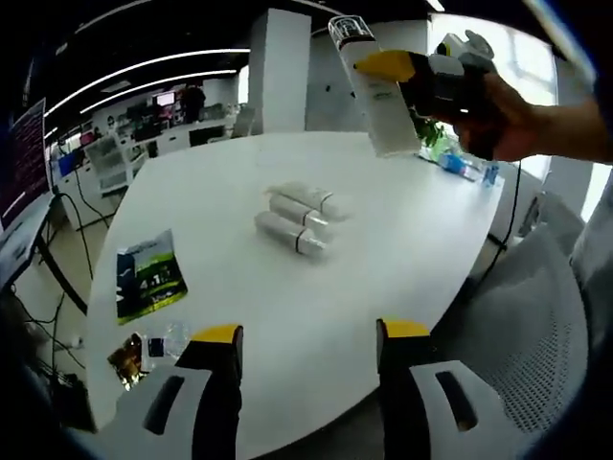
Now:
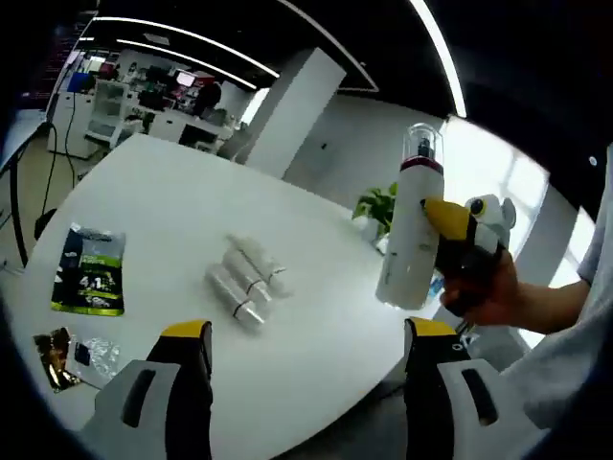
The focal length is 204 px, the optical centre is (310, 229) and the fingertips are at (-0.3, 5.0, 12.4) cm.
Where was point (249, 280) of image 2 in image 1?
[301, 214]
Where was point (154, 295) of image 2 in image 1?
[212, 264]
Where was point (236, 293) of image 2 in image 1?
[290, 228]
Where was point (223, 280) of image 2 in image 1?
[274, 221]
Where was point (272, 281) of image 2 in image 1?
[324, 208]
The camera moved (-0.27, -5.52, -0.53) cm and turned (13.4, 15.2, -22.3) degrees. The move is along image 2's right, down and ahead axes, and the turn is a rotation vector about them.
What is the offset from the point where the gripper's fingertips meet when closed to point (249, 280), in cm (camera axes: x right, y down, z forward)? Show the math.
Same point in image 1: (301, 214)
Lens distortion: too large to triangulate
Estimated depth ≈ 30.8 cm
Right of the camera ≈ -9.7 cm
Down from the camera ≈ 8.0 cm
Offset = (right, down, depth) − fingertips = (-9.7, 8.0, 30.8) − (-0.3, 5.0, 12.4) = (-9.4, 3.0, 18.4) cm
Is that point where the fingertips would close? no
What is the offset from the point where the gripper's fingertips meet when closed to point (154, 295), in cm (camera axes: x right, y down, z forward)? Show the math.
Same point in image 1: (212, 264)
Lens distortion: too large to triangulate
Estimated depth ≈ 19.8 cm
Right of the camera ≈ -20.3 cm
Down from the camera ≈ 8.6 cm
Offset = (right, down, depth) − fingertips = (-20.3, 8.6, 19.8) − (-0.3, 5.0, 12.4) = (-20.0, 3.6, 7.4) cm
Is that point where the fingertips would close? no
